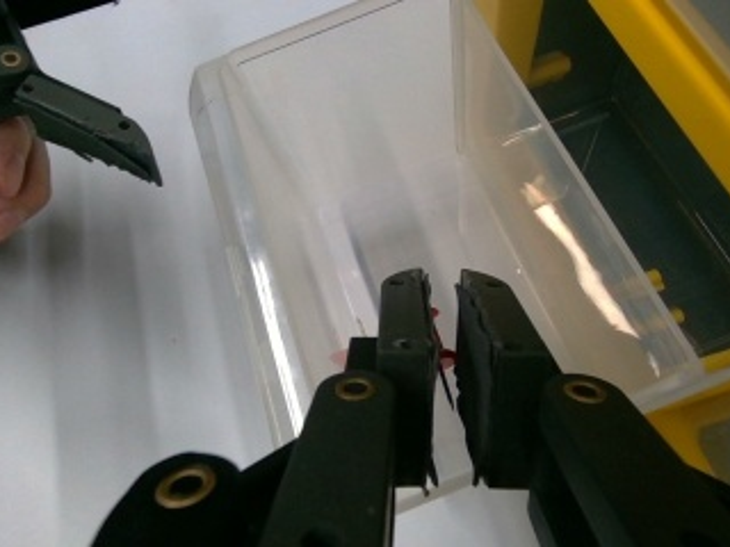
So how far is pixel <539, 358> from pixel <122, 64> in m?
Around 0.301 m.
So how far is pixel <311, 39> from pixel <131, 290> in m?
Around 0.149 m.
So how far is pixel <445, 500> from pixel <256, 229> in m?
Around 0.123 m.
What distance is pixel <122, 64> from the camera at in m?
Around 0.287 m.
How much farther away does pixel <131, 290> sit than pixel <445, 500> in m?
Around 0.055 m.
